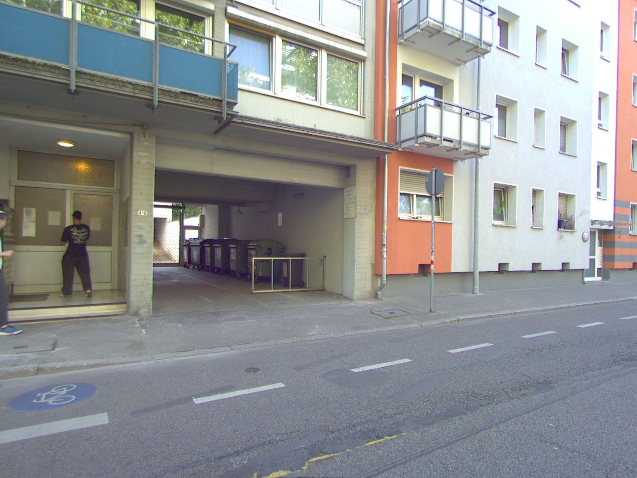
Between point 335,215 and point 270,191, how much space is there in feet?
14.0

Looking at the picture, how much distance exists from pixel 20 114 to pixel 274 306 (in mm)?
5692

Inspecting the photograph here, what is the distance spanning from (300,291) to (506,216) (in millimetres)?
7799

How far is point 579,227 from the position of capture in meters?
15.6

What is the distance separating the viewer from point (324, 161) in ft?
33.6

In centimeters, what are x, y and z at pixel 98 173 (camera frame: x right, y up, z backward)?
(-524, 150, -926)

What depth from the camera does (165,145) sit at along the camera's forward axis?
822cm

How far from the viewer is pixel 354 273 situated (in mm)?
10116

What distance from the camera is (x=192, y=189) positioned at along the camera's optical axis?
42.7 feet

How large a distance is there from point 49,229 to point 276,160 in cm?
535

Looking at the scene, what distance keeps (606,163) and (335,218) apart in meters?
13.3

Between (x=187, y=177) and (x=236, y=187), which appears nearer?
(x=187, y=177)

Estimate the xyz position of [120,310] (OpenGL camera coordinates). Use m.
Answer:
(-3.81, -1.32, -7.50)

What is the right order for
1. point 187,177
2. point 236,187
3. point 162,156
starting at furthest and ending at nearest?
point 236,187, point 187,177, point 162,156

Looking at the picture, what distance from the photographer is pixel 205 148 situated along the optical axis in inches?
340

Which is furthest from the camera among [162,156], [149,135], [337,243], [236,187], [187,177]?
[236,187]

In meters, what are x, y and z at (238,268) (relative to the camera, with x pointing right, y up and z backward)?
(-2.97, -1.04, -14.46)

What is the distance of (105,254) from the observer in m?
9.33

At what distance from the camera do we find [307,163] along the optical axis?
1002 cm

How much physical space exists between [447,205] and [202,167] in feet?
23.5

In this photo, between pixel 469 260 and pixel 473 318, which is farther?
pixel 469 260

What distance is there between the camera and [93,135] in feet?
25.0

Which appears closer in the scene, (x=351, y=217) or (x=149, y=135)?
(x=149, y=135)
